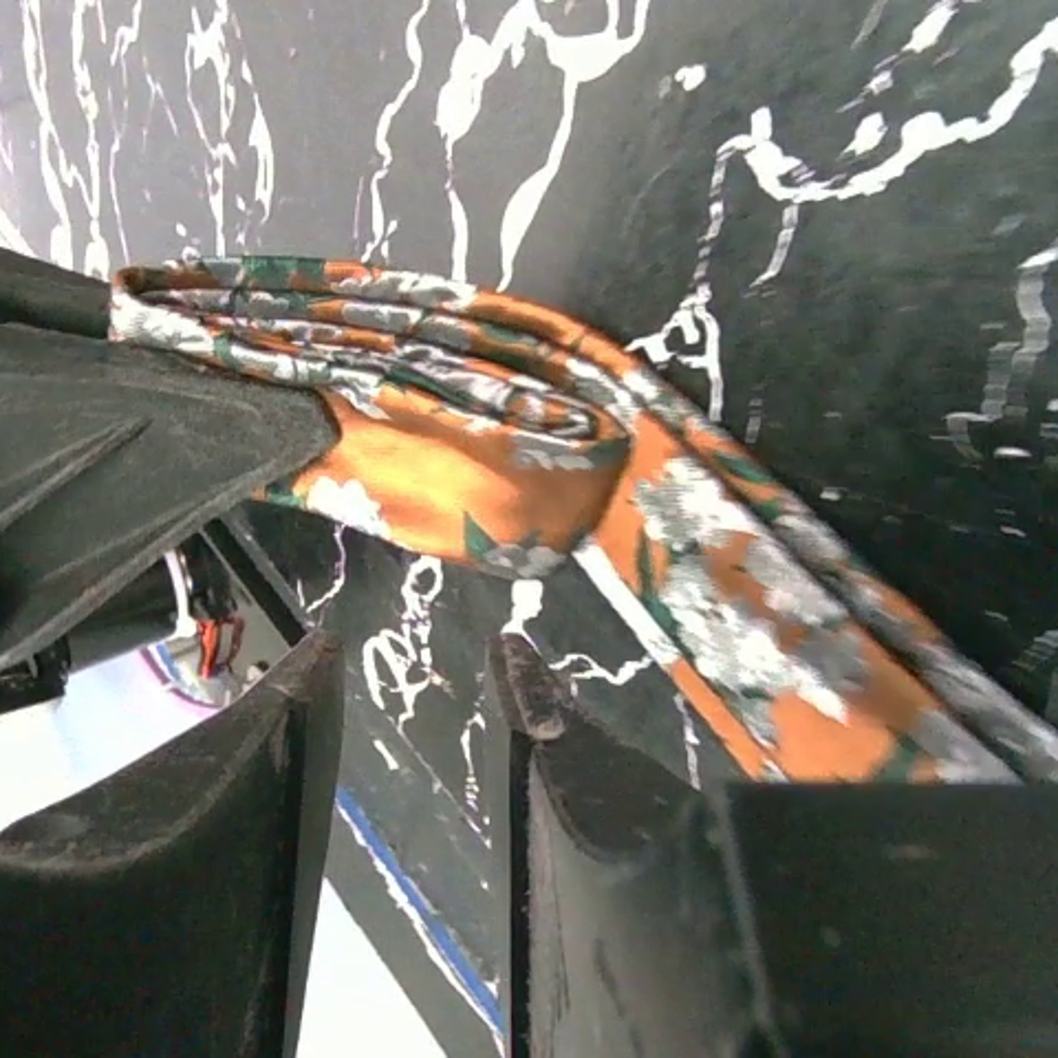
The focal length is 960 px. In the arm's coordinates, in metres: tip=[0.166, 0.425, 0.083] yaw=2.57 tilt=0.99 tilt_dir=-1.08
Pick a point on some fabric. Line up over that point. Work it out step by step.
Fabric: pixel (523, 457)
Spot straight below the gripper: (639, 556)
Offset right in the picture ≈ -0.016 m
Offset up in the picture ≈ 0.019 m
Picture right, in the arm's axes = (cos(yaw), sin(yaw)) = (cos(2.57), sin(2.57)) = (-0.841, 0.541)
Picture up, in the arm's axes = (-sin(yaw), cos(yaw)) = (-0.541, -0.841)
Move = offset right × picture right + offset up × picture up = -0.016 × (-0.841, 0.541) + 0.019 × (-0.541, -0.841) = (0.003, -0.025) m
New position = tip + move = (0.166, 0.425) + (0.003, -0.025) = (0.169, 0.400) m
Distance to move = √(0.003² + (-0.025)²) = 0.025 m
Lined up already (within 0.02 m)? 0.025 ≥ 0.02, so no
